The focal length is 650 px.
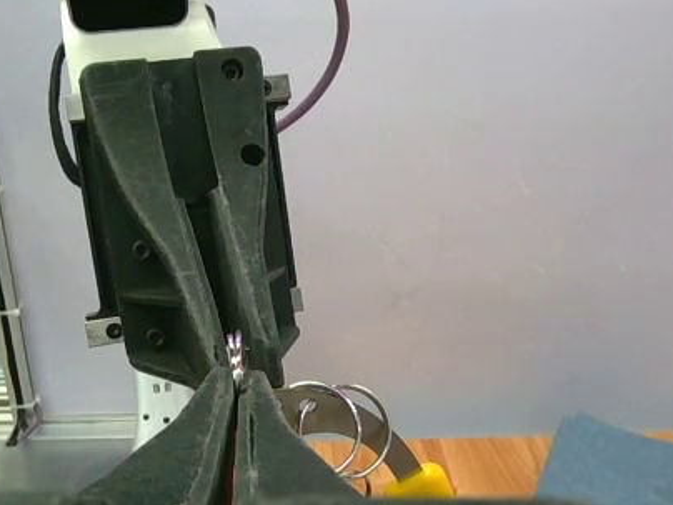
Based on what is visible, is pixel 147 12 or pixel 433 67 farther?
pixel 433 67

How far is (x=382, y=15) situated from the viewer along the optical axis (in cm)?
76.1

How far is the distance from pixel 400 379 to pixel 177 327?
73.3 centimetres

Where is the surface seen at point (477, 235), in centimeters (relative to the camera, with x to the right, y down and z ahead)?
(17.7, -2.0, 85.5)

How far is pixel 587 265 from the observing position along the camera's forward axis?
88.3cm

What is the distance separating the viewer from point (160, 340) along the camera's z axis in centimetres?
20.9

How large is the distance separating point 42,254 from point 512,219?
0.598 meters

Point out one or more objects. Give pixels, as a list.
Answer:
- keyring [234,349]
- yellow tag [417,482]

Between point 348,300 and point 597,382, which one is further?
point 597,382

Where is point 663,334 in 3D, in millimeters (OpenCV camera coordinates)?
(444, 113, 926)

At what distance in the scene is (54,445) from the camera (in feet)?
2.666

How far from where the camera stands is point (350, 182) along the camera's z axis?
81.7 cm

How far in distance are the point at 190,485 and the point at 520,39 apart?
0.792m

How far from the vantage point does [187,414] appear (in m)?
0.109

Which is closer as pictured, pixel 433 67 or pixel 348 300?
pixel 433 67

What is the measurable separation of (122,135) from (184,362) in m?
0.073

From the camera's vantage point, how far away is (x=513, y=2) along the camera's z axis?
77.4 centimetres

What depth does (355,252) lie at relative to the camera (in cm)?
84.5
